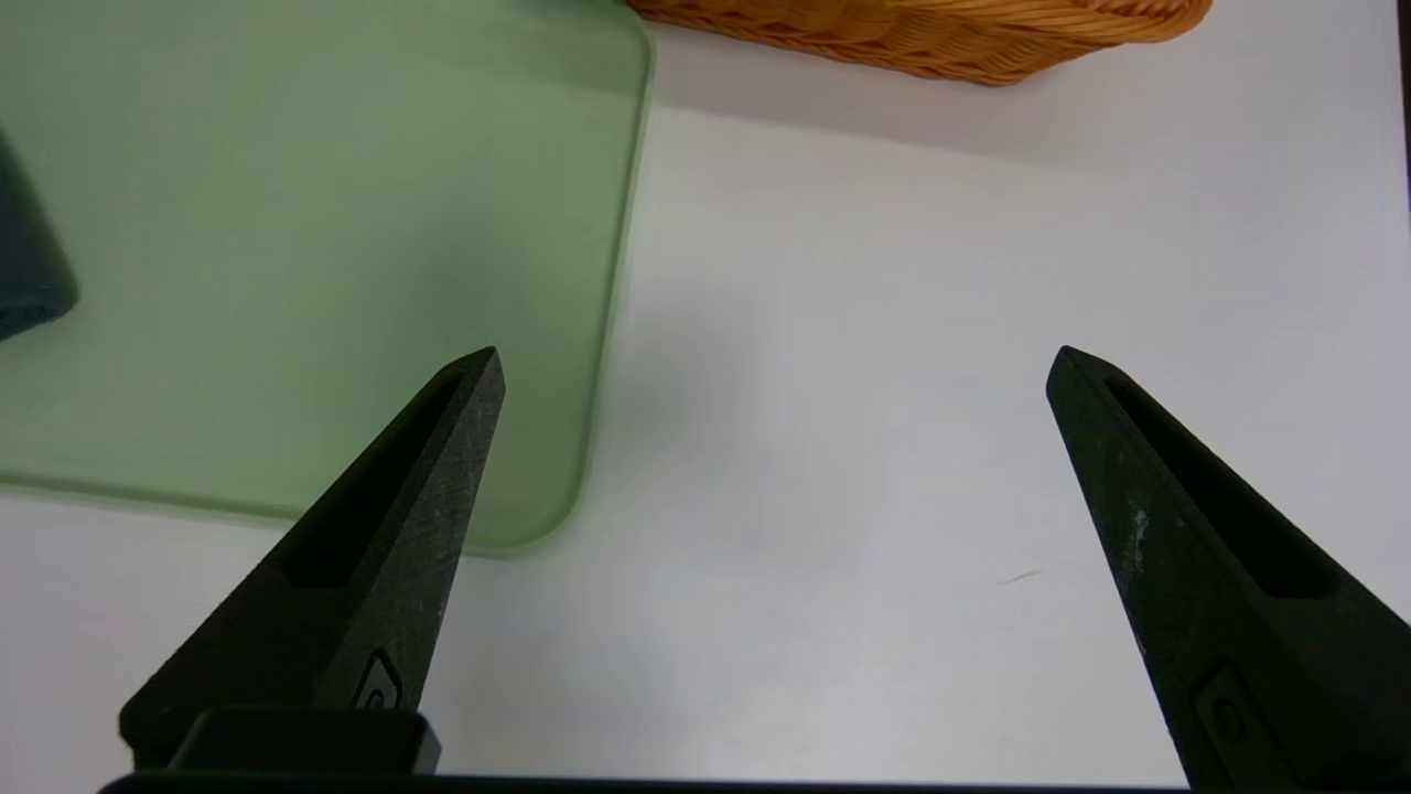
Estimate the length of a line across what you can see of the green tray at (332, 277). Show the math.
True span ≈ 24.0 cm
Edges: (75, 276), (625, 276)
Span in the image = 625 - 75 = 550 px
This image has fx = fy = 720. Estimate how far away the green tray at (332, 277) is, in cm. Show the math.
Depth = focal length × true span / span in the image = 720 × 24.0 / 550 = 31.4 cm
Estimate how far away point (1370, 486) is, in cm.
34.0
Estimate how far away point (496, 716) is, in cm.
29.0
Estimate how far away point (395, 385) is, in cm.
31.2
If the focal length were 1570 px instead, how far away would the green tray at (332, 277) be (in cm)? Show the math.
Depth = focal length × true span / span in the image = 1570 × 24.0 / 550 = 68.5 cm
